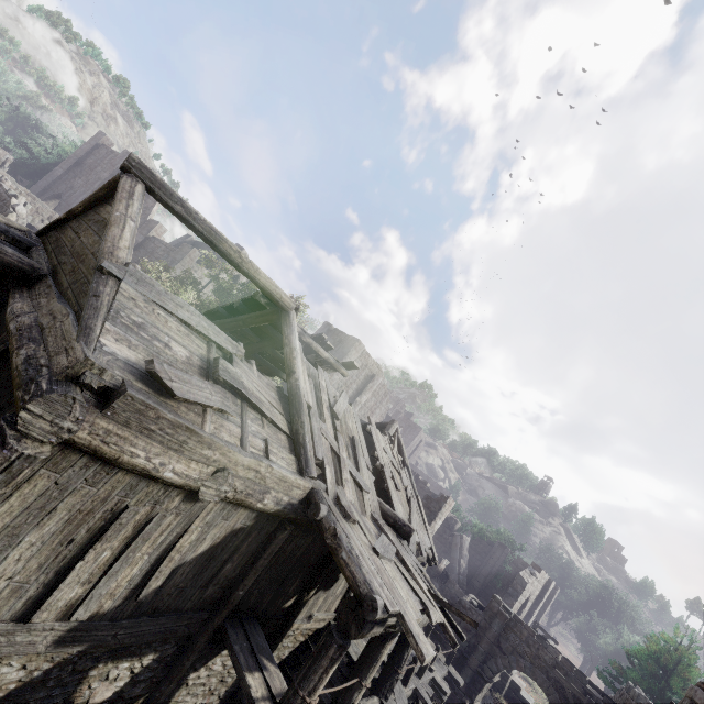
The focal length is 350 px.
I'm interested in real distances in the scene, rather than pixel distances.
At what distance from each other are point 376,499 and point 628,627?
63367 millimetres

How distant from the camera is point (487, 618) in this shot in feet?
57.6

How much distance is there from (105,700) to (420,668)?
955 cm

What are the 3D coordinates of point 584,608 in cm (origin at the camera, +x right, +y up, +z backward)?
(3540, -3908, -5356)

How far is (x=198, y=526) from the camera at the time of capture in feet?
18.4

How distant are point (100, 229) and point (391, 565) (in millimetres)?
8755

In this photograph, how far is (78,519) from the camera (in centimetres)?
434

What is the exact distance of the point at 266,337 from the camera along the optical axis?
42.4 feet

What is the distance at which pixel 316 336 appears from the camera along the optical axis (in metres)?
12.3

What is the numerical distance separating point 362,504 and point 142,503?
563 centimetres

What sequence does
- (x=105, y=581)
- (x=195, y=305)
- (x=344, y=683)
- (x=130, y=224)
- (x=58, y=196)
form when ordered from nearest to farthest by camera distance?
1. (x=105, y=581)
2. (x=130, y=224)
3. (x=344, y=683)
4. (x=195, y=305)
5. (x=58, y=196)

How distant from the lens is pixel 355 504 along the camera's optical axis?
28.4ft

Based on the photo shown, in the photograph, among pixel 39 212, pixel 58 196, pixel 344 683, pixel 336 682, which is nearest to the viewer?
pixel 344 683

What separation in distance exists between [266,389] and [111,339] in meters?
3.56

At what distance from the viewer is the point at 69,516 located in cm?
425

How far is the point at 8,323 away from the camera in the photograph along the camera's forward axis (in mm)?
5145

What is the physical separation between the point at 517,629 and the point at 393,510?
493 inches

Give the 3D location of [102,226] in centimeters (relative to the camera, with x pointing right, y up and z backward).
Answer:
(-468, 237, -661)

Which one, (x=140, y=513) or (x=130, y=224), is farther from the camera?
(x=130, y=224)

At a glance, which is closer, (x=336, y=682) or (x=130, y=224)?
(x=130, y=224)

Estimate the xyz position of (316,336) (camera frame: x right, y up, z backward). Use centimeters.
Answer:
(-125, 56, -1233)

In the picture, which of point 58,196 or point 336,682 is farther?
point 58,196

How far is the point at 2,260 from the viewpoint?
638 cm
